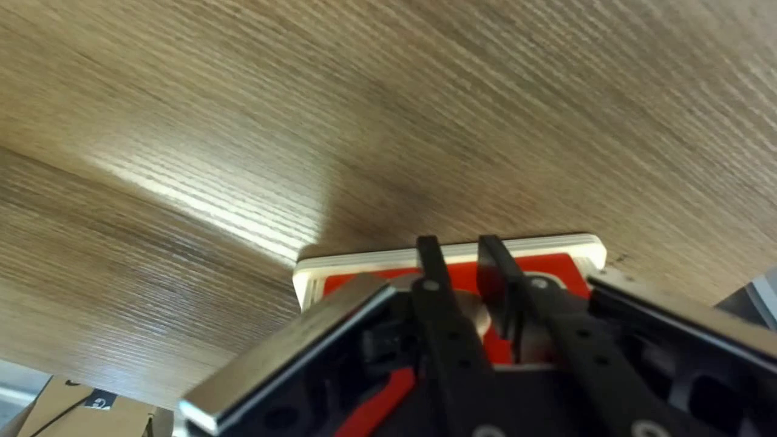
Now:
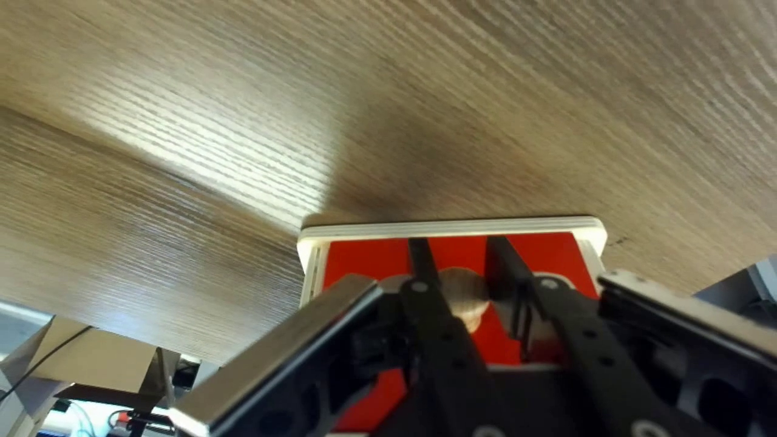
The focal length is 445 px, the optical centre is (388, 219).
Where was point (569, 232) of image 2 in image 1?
[568, 251]
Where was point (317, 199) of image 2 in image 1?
[312, 229]
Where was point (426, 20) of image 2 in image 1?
[411, 43]
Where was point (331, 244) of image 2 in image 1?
[328, 276]
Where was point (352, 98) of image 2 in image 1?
[344, 122]
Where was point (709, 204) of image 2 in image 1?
[703, 214]
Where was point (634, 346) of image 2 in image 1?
on the gripper
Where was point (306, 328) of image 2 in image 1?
on the gripper
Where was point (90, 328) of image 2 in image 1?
[76, 405]
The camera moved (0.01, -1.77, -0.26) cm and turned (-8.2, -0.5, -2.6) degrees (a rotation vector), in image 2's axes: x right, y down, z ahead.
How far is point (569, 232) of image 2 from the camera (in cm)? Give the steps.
Match in image 1: (568, 251)
Lens distortion: small
Without the rotation = (568, 251) rotated by (8.2, 0.5, 2.6) degrees = (572, 195)
Disparity in y = 195 - 232 = -37 px
Pixels from centre = 195 - 219 = -24 px
Depth = (focal length * move down - pixels from centre * move ahead) / disparity = (445 * (-1.77) - (-24) * (-0.26)) / (-37) = (-787.65 - 6.24) / (-37) = -793.89 / (-37) = 21.5 cm
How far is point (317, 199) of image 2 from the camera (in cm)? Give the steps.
Match in image 1: (312, 229)
Lens distortion: small
Without the rotation = (312, 229) rotated by (8.2, 0.5, 2.6) degrees = (317, 162)
Disparity in y = 162 - 199 = -37 px
Pixels from centre = 162 - 219 = -57 px
Depth = (focal length * move down - pixels from centre * move ahead) / disparity = (445 * (-1.77) - (-57) * (-0.26)) / (-37) = (-787.65 - 14.82) / (-37) = -802.47 / (-37) = 21.7 cm
